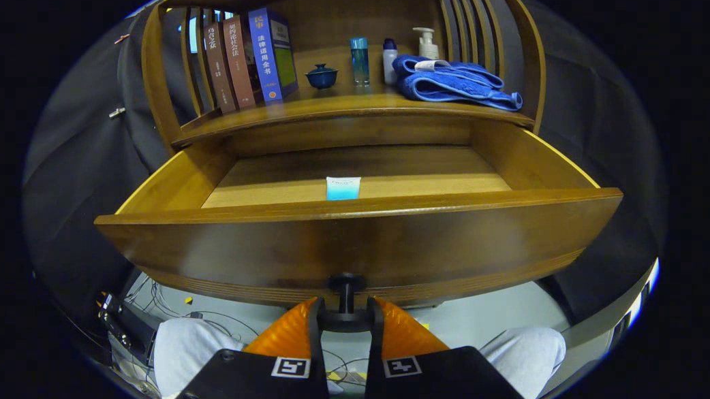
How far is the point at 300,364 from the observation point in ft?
0.19

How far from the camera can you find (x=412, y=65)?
297 millimetres

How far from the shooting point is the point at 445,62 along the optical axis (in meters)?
0.29

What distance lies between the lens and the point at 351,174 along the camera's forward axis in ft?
1.15

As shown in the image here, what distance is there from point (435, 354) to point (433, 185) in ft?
0.93

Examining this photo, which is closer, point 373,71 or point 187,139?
point 187,139

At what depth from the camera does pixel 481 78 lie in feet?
0.90

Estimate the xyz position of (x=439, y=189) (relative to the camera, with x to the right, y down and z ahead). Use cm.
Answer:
(12.1, -1.7, 30.5)

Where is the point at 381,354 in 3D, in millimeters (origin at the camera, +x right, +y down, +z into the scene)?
(11, 70, 68)

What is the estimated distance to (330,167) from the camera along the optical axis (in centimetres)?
37.8

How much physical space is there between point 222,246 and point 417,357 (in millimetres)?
124

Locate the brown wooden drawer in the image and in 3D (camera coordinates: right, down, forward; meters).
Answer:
(356, 246), at (0.001, 0.029, 0.116)

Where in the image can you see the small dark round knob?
(346, 285)

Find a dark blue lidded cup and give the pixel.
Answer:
[321, 76]

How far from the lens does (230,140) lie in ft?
1.35

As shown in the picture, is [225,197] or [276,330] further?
[225,197]

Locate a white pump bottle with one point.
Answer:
(428, 43)

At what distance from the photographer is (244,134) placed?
1.340 feet

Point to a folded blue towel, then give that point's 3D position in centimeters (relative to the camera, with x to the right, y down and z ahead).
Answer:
[455, 82], at (15.8, -21.2, 27.9)

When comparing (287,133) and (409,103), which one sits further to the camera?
(287,133)

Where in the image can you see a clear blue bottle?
(359, 60)

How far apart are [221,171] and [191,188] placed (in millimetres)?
105

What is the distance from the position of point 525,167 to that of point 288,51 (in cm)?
56.4
